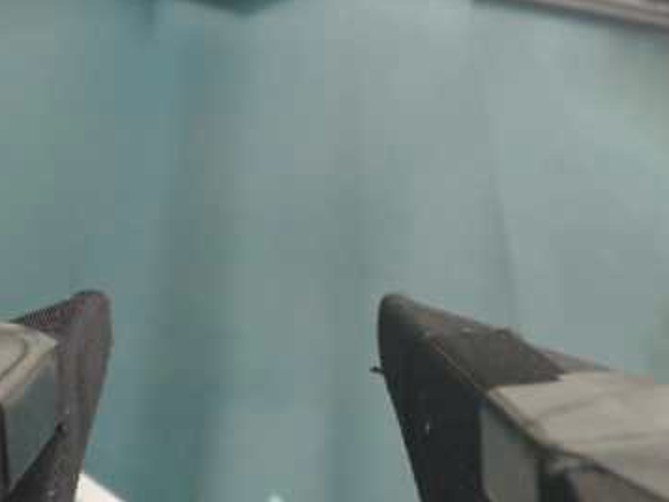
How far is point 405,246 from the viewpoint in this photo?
0.580m

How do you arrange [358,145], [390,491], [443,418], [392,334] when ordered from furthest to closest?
[358,145] > [390,491] > [392,334] > [443,418]

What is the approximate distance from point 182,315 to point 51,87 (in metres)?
0.159

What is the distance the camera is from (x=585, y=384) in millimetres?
118

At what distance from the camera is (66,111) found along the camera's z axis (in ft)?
1.930

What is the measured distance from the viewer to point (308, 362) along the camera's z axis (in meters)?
0.515

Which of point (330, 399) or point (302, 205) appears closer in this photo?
point (330, 399)

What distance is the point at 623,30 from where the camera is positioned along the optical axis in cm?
77.2

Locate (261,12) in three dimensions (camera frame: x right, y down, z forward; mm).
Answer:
(-42, -138, 687)

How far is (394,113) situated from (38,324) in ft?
1.719

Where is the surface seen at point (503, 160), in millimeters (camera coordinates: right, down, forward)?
(90, -49, 646)

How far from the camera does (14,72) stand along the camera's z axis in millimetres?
599

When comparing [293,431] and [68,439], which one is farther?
[293,431]

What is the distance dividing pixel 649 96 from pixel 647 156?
6.1 centimetres

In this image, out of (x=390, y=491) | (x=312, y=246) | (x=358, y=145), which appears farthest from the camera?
(x=358, y=145)

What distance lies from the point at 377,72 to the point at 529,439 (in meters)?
0.578

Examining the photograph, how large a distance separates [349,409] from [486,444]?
1.265 ft

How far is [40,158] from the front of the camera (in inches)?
22.08

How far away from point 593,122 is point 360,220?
181 mm

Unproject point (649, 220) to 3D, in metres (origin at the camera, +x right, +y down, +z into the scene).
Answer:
(0.166, -0.016, 0.640)

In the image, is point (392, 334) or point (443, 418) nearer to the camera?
point (443, 418)

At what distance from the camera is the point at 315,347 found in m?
0.522

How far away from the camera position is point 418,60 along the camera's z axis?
0.692 m
